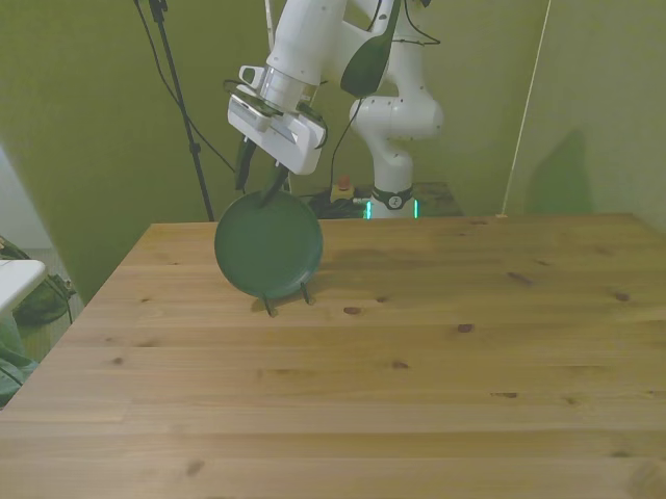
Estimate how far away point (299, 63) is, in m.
0.581
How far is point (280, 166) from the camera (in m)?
0.653
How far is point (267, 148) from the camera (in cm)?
65.6
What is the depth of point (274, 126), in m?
0.643
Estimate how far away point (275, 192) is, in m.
0.692
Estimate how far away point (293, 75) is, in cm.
58.6
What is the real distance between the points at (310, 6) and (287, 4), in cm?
3.7
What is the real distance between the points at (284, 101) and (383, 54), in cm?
18.0
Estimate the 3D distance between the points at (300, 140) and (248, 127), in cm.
12.1
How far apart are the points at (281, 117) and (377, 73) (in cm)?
17.2
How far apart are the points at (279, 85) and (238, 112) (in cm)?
12.4
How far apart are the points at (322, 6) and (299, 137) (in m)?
0.176
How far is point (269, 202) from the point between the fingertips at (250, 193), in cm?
4.6
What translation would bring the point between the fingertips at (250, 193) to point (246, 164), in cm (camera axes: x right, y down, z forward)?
-0.7, -5.2, -0.1
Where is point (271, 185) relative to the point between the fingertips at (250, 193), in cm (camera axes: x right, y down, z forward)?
4.5, -0.7, -5.1
